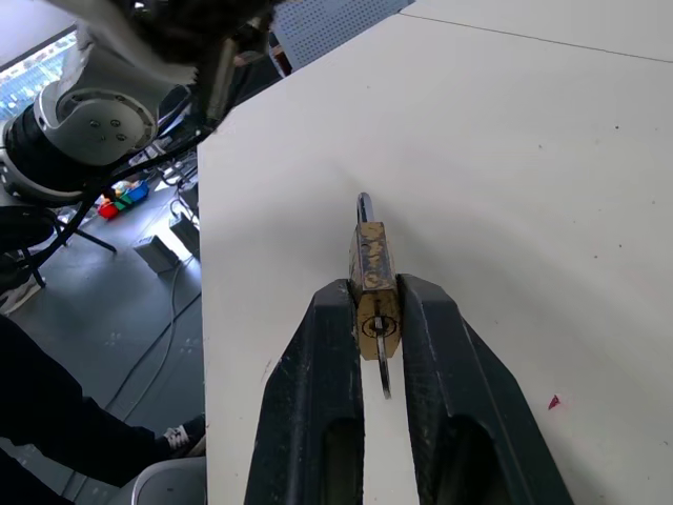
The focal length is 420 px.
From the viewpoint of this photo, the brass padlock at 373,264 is 9.8 centimeters away.
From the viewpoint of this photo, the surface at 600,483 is 14.2 centimeters away.
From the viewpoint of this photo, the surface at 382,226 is 11.3 centimeters away.
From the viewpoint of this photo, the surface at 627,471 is 14.1 centimeters away.
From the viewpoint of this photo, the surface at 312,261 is 29.9 centimeters away.
